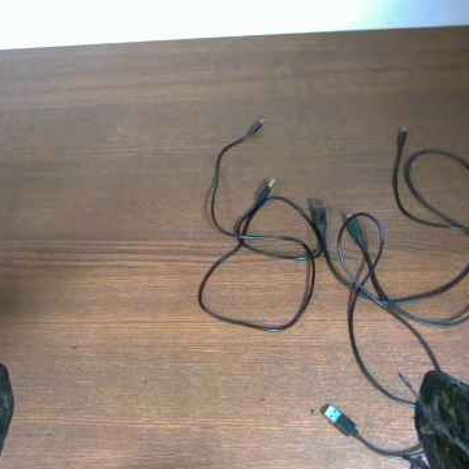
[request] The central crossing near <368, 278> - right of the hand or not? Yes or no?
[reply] Yes
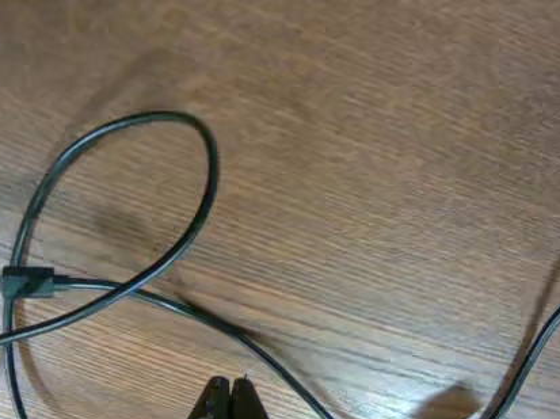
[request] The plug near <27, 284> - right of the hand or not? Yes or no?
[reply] No
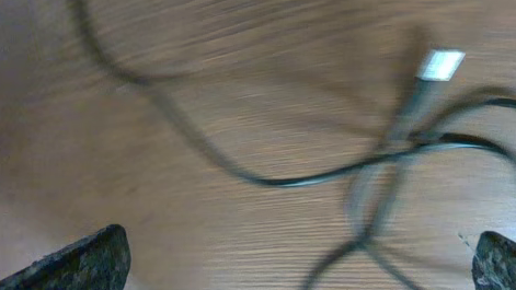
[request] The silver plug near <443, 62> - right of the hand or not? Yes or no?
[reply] Yes
